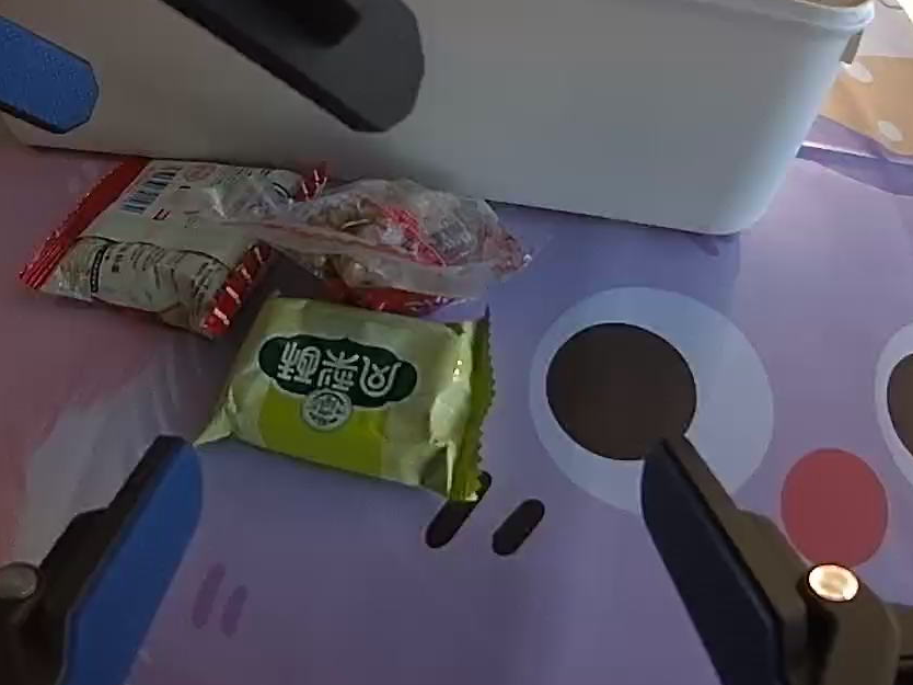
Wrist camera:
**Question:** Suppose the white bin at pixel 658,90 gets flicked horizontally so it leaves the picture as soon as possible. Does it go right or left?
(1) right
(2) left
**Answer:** 1

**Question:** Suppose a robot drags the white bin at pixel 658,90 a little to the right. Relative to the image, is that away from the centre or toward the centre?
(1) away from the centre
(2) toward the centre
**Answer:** 1

